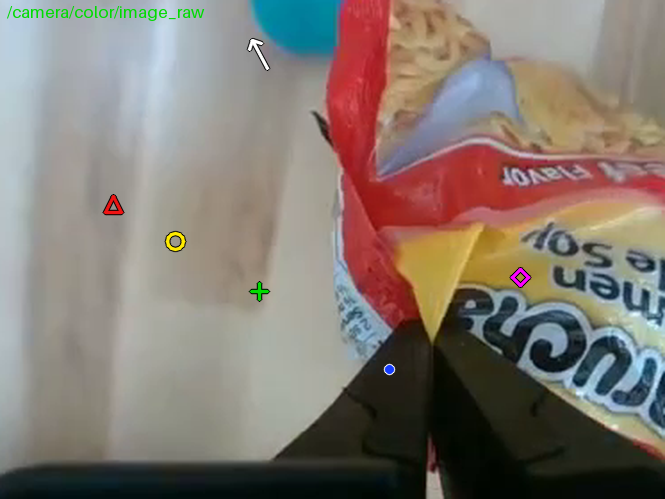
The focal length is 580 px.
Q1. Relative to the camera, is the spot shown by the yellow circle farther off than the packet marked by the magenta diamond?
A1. Yep

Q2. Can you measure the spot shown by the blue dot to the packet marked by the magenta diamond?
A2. 3.9cm

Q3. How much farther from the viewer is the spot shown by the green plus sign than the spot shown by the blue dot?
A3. 10.7cm

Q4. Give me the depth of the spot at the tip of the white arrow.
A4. 17.2cm

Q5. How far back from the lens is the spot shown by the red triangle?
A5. 18.0cm

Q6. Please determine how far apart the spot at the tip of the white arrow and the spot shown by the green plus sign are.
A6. 7.7cm

